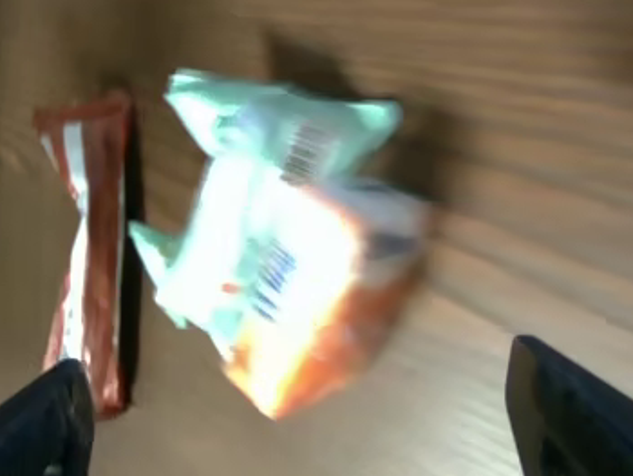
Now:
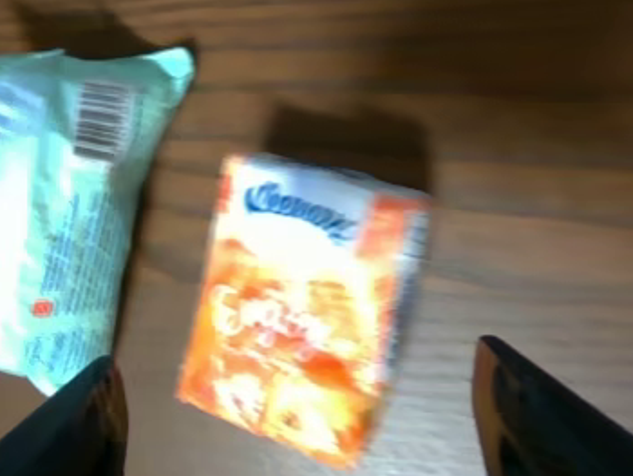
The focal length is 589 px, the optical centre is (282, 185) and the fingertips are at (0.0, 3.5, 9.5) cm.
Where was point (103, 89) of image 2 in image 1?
[311, 132]
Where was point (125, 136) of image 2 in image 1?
[317, 173]
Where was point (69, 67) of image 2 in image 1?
[289, 106]
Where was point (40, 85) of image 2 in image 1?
[265, 120]
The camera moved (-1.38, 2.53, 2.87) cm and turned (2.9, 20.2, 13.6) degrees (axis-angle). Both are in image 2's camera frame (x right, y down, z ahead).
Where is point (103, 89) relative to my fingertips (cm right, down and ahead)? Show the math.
Same point in image 1: (311, 132)
Lens distortion: small
With the camera's turn undone = (311, 132) rotated by (-2.9, -20.2, -13.6) degrees = (89, 180)
Shift in y = 180 - 89 = 91 px
Pixels from centre = 180 - 185 = -5 px
Depth = (focal length · move down - pixels from centre · move ahead) / shift = (589 · 2.53 - (-5) · 2.87) / 91 = (1490.17 - (-14.35)) / 91 = 1504.52 / 91 = 16.5 cm
Right of the camera = (x - centre x) · depth / focal length = (103 - 282) · 16.5 / 589 = -5.0 cm
Down from the camera = (y - centre y) · depth / focal length = (89 - 185) · 16.5 / 589 = -2.7 cm
From the fingertips = (right, down, depth) - fingertips = (-5.0, -2.7, 16.5) - (0.0, 3.5, 9.5) = (-5.0, -6.2, 7.0) cm
Between the fingers? no
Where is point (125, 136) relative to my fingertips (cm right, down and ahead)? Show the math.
Same point in image 1: (317, 173)
Lens distortion: small
With the camera's turn undone = (317, 173) rotated by (-2.9, -20.2, -13.6) degrees = (106, 220)
Shift in y = 220 - 136 = 84 px
Pixels from centre = 220 - 185 = 35 px
Depth = (focal length · move down - pixels from centre · move ahead) / shift = (589 · 2.53 - 35 · 2.87) / 84 = (1490.17 - 100.45) / 84 = 1389.72 / 84 = 16.5 cm
Right of the camera = (x - centre x) · depth / focal length = (125 - 282) · 16.5 / 589 = -4.4 cm
Down from the camera = (y - centre y) · depth / focal length = (136 - 185) · 16.5 / 589 = -1.4 cm
From the fingertips = (right, down, depth) - fingertips = (-4.4, -1.4, 16.5) - (0.0, 3.5, 9.5) = (-4.4, -4.9, 7.0) cm
Between the fingers? no
